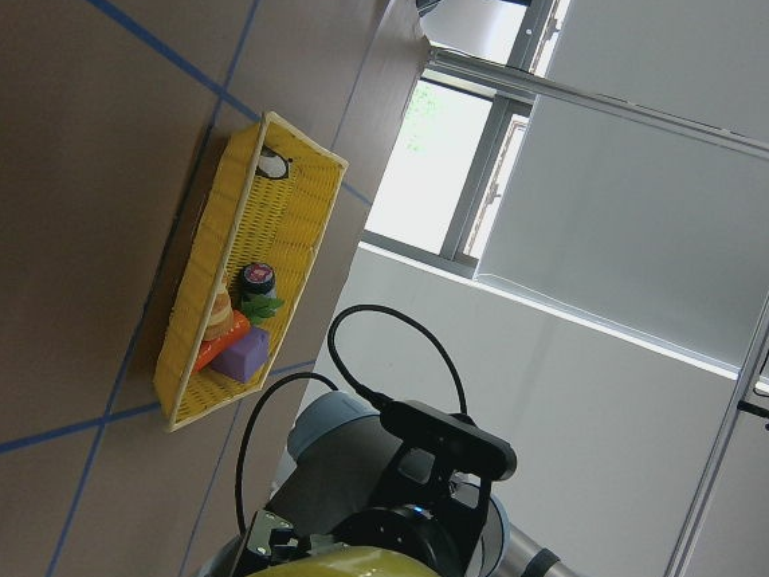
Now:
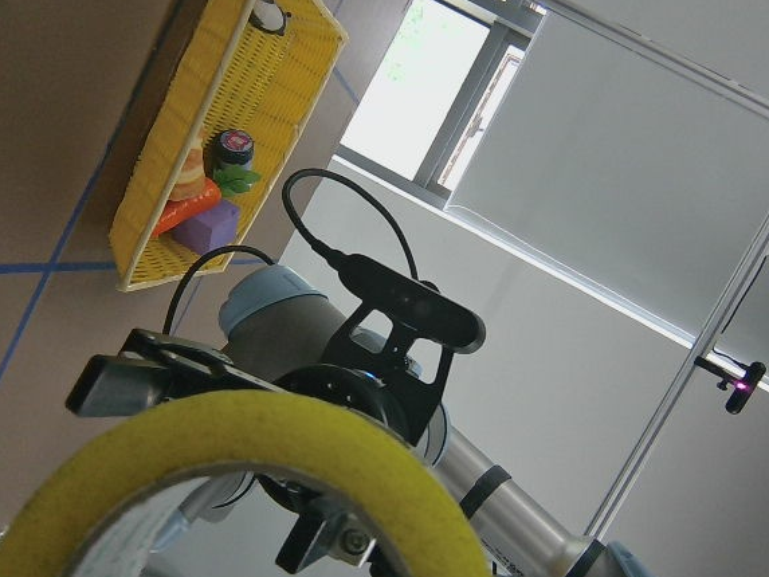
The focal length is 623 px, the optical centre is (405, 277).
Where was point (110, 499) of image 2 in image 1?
out of view
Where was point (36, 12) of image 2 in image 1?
[73, 220]
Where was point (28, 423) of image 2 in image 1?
[99, 561]
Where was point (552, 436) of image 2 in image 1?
[617, 493]
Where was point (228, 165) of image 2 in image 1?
[254, 296]
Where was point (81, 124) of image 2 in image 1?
[119, 295]
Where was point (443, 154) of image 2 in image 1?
[465, 224]
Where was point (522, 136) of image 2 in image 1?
[538, 197]
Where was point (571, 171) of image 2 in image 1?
[591, 223]
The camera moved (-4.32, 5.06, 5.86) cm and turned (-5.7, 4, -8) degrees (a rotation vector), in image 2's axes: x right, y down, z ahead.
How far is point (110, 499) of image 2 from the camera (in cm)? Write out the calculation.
Same point in image 1: out of view, so can't triangulate
Estimated depth ≈ 11.9 cm
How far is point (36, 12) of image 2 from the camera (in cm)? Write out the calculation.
Same point in image 1: (73, 220)
Lens distortion: small
With the camera's turn undone = (73, 220) rotated by (5.7, -4, 8) degrees = (25, 101)
Parallax in y = 101 - 12 = 89 px
Pixels from centre = 101 - 277 = -176 px
Depth = (focal length × move down - pixels from centre × move ahead) / parallax = (623 × 5.06 - (-176) × 5.86) / 89 = (3152.38 - (-1031.36)) / 89 = 4183.74 / 89 = 47.0 cm
